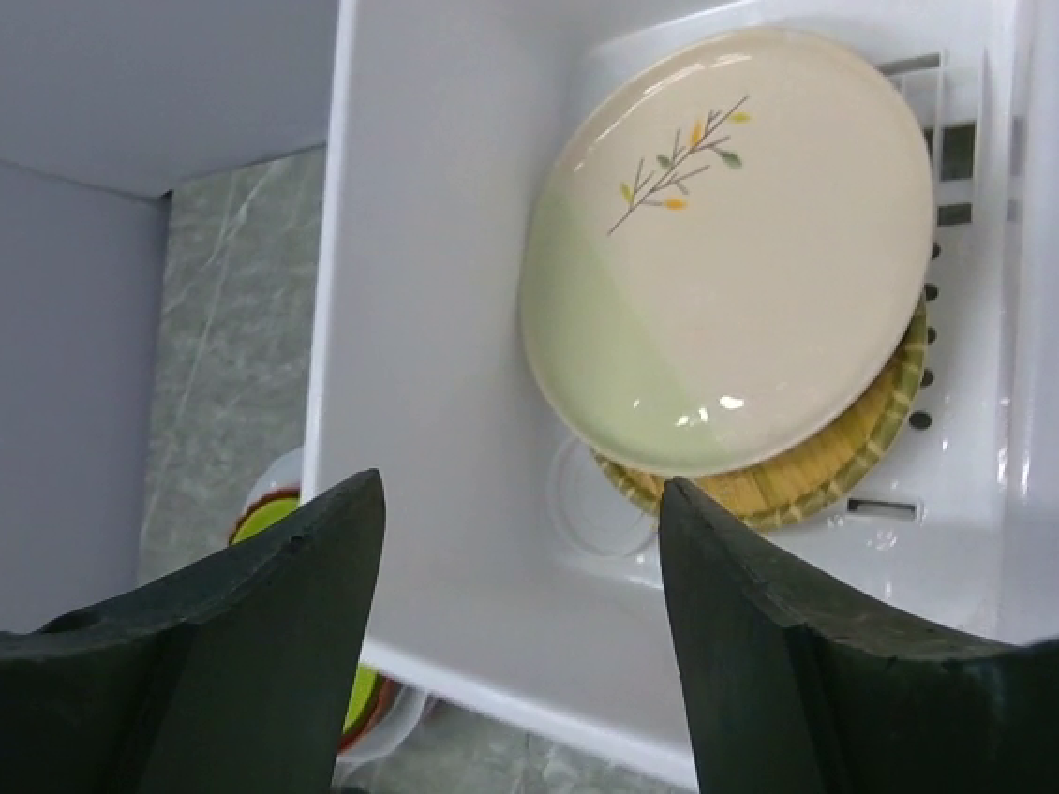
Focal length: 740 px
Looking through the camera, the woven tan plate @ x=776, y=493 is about 33 centimetres away.
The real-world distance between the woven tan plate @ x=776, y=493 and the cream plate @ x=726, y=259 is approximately 11 centimetres.
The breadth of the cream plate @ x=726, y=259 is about 21 centimetres.
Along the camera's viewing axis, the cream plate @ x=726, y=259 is 34 centimetres out.
